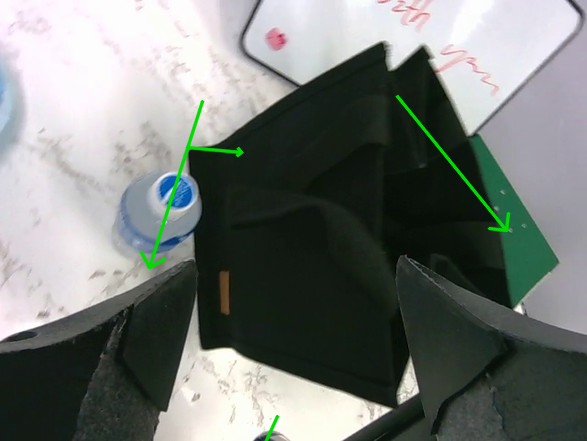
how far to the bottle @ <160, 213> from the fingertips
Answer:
Looks like 14.3 cm.
